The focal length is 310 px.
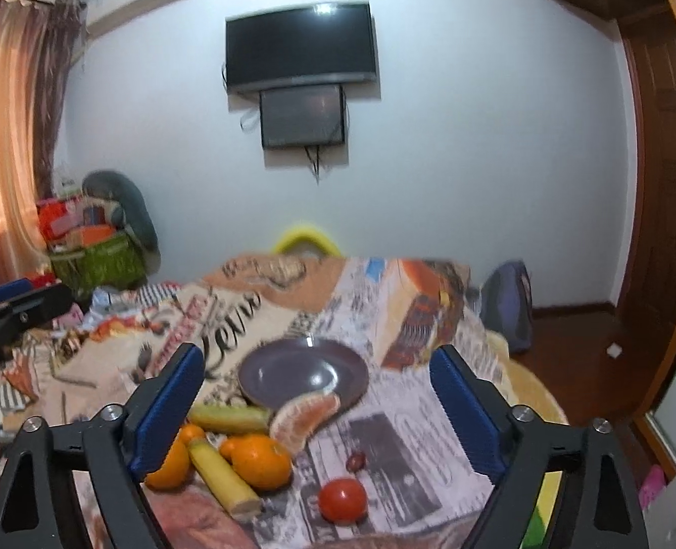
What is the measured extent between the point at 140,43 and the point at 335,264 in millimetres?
1815

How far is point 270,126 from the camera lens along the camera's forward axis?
1309mm

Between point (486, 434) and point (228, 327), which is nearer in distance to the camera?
point (486, 434)

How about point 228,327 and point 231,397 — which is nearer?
point 231,397

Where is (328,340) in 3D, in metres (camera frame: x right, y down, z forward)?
(-0.015, 0.113, 0.529)

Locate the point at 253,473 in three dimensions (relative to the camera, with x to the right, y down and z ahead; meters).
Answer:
(-0.078, 0.195, 0.252)

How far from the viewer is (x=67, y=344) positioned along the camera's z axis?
0.527 m

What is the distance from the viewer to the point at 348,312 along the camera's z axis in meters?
0.646

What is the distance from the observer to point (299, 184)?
1.479m

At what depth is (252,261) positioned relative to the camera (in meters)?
0.798

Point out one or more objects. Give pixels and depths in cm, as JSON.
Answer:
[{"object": "small dark fruit", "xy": [356, 461], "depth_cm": 30.2}, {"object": "tomato", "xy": [342, 499], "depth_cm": 23.2}]

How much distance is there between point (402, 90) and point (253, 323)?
1283 mm

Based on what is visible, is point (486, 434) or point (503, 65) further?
point (503, 65)

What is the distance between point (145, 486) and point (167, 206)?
1.633 m

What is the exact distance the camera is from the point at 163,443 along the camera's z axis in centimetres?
7.4

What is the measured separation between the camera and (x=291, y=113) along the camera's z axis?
1.284m

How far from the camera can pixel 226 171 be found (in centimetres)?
147.1

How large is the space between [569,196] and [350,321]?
160.5 cm
